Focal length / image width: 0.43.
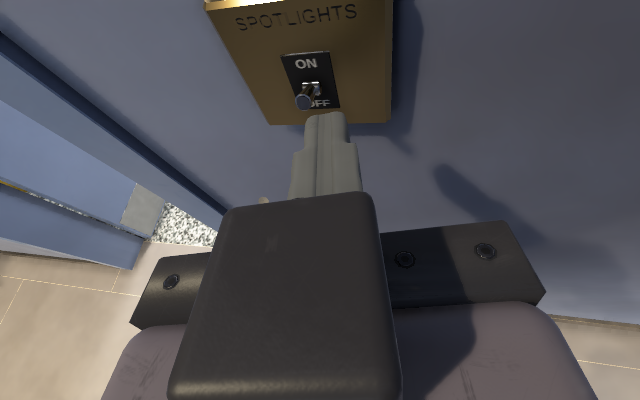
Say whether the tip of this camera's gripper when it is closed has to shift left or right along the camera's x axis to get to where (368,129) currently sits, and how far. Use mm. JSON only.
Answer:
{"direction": "right", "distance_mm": 30}

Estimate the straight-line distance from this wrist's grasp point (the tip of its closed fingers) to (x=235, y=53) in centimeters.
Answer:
6.6

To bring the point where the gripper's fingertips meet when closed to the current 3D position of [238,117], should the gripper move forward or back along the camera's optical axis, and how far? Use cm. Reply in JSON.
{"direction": "forward", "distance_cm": 6.3}

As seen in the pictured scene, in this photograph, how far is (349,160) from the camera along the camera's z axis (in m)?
0.113

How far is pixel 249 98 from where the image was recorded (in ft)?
0.647

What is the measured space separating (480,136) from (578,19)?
84 mm

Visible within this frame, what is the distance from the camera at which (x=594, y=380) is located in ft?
3.076

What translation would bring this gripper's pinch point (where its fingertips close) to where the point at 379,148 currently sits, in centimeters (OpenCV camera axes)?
(4.2, -0.7, 7.5)

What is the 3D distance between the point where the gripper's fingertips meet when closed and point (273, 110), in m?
0.056

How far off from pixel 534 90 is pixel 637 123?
0.236 ft

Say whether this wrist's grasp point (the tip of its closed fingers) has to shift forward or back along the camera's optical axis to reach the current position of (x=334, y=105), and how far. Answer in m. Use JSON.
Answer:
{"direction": "forward", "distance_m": 0.022}

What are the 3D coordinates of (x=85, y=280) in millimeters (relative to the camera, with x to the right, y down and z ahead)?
(-1214, 417, 1498)

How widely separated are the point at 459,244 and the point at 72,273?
202.4 centimetres

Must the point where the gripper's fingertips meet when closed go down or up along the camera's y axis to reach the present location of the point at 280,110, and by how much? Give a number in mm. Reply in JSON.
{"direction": "up", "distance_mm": 25}

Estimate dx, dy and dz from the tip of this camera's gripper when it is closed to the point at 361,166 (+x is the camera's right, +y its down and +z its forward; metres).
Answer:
(0.032, 0.004, 0.104)

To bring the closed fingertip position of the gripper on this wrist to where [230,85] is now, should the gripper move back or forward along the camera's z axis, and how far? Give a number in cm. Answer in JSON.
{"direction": "forward", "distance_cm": 3.4}

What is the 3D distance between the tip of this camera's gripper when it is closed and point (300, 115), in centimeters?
4.6

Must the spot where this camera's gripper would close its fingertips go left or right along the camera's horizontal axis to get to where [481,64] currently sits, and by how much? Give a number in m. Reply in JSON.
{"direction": "right", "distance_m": 0.078}

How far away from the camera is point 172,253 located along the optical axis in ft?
4.784

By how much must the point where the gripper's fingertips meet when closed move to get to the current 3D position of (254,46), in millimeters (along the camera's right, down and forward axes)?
(-38, -44, -8)
